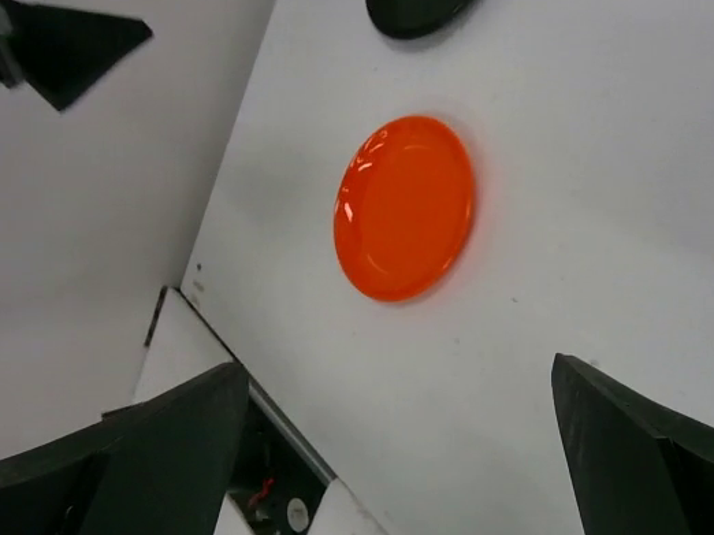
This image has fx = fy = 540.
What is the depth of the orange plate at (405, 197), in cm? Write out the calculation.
True span ≈ 15.1 cm
Edge pixels: (375, 298), (434, 119)
Apparent span = √((434 − 375)² + (298 − 119)²) = 188 px
Depth = focal length × true span ÷ apparent span = 540 × 15.1 ÷ 188 = 43.4 cm
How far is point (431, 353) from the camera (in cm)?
41.6
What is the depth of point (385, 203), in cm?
45.9
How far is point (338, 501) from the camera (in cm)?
46.7
